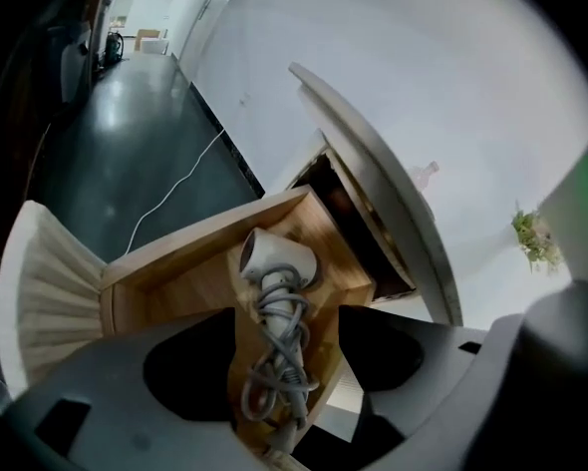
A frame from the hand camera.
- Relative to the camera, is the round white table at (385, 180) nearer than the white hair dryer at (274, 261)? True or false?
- True.
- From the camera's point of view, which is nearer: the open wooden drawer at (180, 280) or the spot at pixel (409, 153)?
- I'd say the open wooden drawer at (180, 280).
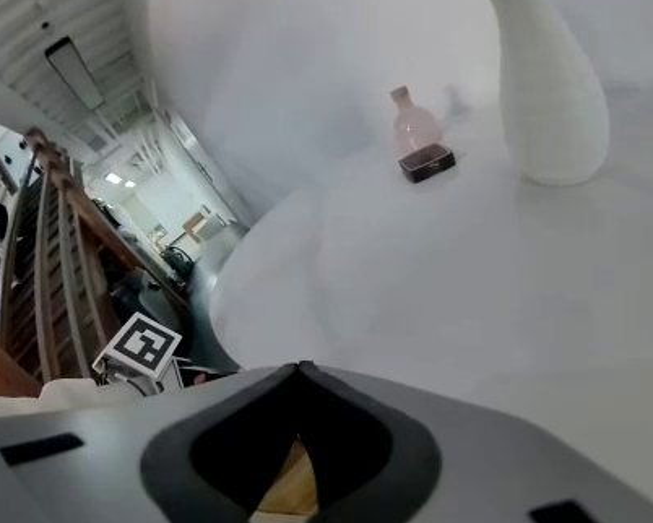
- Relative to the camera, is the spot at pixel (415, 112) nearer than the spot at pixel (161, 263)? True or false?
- True.
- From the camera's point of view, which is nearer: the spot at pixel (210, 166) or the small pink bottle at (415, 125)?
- I'd say the small pink bottle at (415, 125).
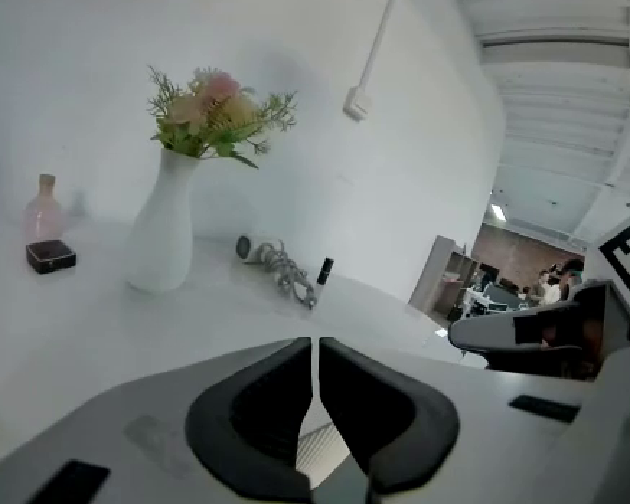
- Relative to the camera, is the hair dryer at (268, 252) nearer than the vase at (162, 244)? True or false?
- False.
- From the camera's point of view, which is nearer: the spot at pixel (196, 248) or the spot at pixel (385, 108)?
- I'd say the spot at pixel (196, 248).
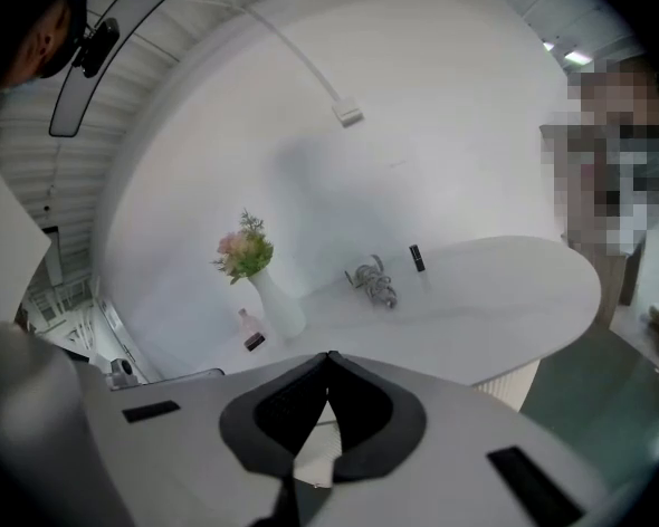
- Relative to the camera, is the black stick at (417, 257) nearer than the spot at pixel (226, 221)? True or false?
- True.
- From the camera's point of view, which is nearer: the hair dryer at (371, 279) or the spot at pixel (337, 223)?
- I'd say the hair dryer at (371, 279).
